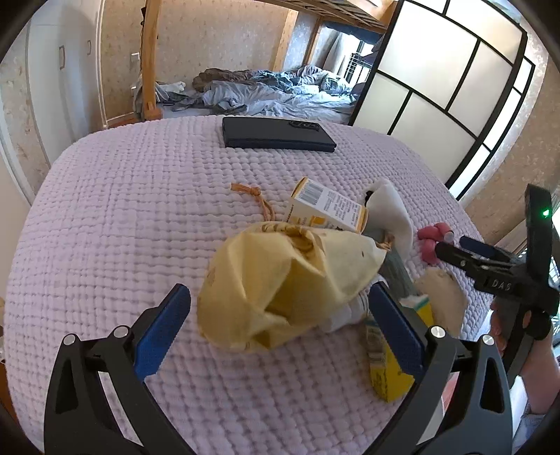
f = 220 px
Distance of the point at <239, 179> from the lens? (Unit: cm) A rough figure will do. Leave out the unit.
23
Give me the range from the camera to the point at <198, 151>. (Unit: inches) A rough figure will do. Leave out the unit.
10
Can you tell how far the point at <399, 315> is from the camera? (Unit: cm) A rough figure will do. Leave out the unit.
8
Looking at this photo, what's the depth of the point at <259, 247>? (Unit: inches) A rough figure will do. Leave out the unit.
3
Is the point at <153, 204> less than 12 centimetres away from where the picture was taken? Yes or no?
No
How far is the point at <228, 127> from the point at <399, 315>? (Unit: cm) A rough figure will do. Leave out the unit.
28
